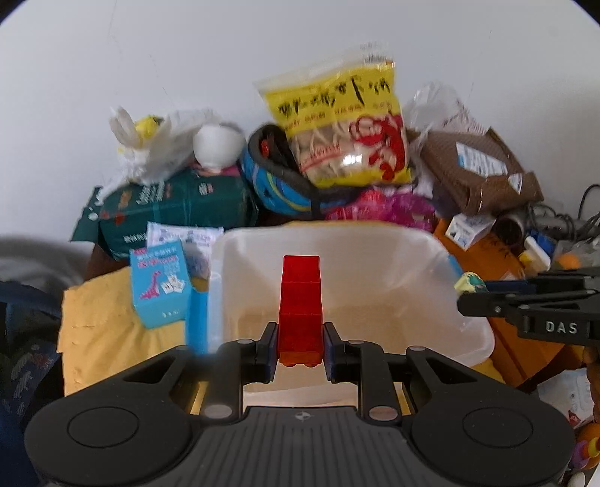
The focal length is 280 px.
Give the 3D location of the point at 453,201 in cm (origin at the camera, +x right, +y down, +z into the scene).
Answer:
(26.9, -11.1, 42.2)

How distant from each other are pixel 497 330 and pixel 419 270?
18.5cm

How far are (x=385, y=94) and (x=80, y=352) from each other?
0.658 m

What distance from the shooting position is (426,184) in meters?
0.503

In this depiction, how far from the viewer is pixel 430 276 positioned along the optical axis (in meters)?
0.341

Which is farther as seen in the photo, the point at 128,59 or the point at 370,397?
the point at 128,59

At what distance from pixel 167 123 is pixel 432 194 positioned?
509mm

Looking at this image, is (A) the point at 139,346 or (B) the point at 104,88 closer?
(A) the point at 139,346

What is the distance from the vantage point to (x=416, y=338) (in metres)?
0.362

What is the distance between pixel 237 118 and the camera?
521 mm

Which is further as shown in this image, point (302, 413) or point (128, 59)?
point (128, 59)

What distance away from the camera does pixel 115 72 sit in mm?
354

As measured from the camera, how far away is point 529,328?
12.8cm

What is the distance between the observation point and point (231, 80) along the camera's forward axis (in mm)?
451

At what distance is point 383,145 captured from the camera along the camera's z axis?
0.450 m

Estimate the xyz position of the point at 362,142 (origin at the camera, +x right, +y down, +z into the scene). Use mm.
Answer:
(115, -218, 455)

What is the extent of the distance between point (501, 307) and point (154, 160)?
0.494 metres

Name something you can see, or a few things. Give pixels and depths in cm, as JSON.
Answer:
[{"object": "yellow cloth", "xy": [96, 318], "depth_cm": 31.0}, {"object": "brown parcel", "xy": [476, 168], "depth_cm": 43.2}, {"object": "blue dinosaur box", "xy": [161, 288], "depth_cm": 32.7}, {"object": "open white plastic bin", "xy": [379, 251], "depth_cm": 34.8}, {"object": "green box", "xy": [168, 209], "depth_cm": 41.3}, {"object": "yellow snack bag", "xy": [341, 127], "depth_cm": 45.9}]
